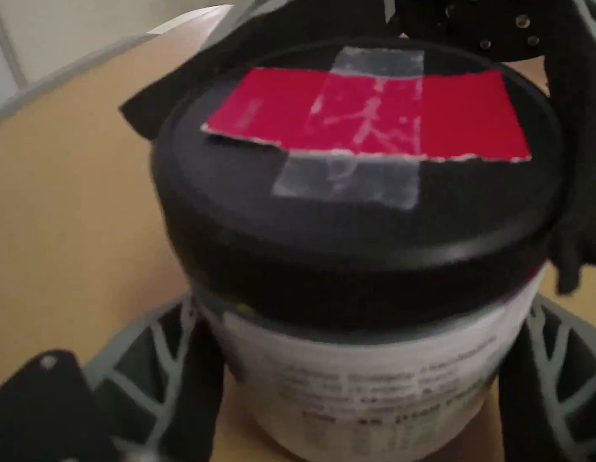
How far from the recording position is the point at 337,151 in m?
0.065

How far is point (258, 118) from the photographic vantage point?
0.073 meters

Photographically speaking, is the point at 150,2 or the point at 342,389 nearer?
the point at 342,389

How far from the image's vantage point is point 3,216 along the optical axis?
0.188 m

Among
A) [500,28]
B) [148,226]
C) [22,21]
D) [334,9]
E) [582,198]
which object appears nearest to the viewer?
[582,198]

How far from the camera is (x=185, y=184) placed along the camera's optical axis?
0.064 meters

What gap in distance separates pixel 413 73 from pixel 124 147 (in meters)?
0.185

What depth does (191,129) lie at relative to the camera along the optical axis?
0.237ft

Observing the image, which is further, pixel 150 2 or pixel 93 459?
pixel 150 2

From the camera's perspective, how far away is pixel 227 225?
0.058 m

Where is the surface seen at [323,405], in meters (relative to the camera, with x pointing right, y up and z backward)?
(0.004, -0.032, -0.075)

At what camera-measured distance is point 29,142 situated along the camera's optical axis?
23.5cm

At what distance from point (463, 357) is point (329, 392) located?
2.3 cm

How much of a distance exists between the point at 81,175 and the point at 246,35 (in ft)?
0.492

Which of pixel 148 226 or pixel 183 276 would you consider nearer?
pixel 183 276

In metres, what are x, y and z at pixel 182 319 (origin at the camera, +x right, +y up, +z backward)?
(-0.027, -0.020, -0.098)

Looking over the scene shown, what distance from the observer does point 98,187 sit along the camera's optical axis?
19.8cm

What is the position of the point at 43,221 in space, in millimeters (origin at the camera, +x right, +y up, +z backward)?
(-114, 3, -184)

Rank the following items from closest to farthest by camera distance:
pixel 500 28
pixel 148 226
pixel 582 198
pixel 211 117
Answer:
pixel 582 198 < pixel 211 117 < pixel 500 28 < pixel 148 226

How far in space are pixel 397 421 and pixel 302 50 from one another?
82 mm

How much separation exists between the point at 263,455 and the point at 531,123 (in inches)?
4.00

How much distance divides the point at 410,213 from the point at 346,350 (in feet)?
0.078

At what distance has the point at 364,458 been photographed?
0.090 meters
